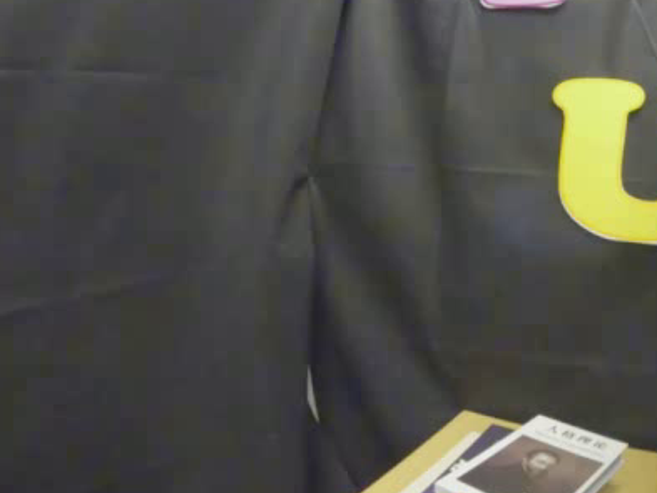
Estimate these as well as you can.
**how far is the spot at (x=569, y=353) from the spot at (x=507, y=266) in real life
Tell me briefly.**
About 224mm apart.

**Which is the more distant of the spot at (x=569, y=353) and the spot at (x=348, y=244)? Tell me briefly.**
My answer is the spot at (x=348, y=244).

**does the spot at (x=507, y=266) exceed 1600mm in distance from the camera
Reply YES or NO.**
NO

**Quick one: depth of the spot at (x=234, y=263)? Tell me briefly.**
Its depth is about 1181mm.

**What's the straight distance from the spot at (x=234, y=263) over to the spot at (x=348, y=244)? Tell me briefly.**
260mm

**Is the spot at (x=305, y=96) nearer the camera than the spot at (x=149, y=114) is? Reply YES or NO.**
NO

